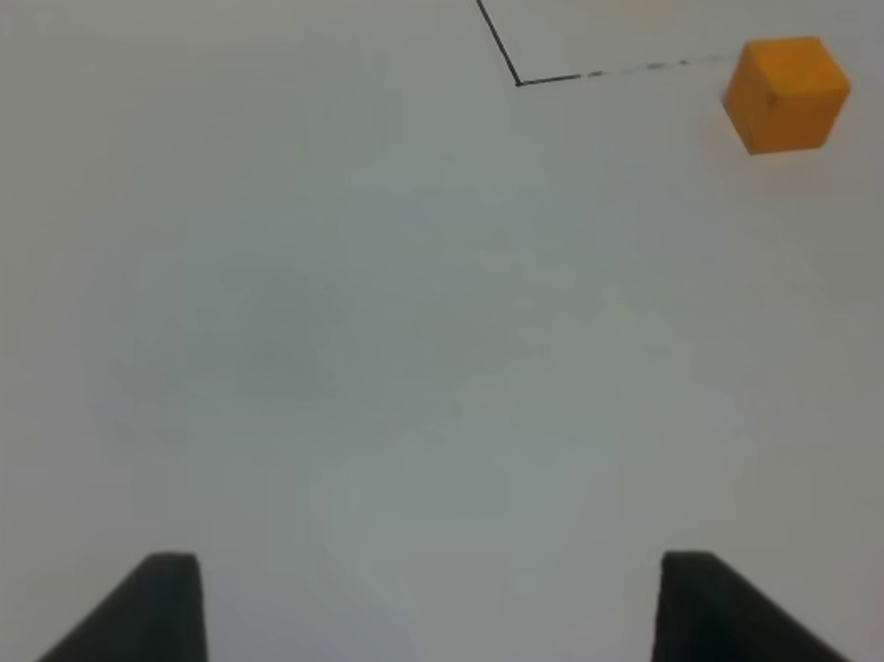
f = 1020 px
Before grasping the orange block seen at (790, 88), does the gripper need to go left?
No
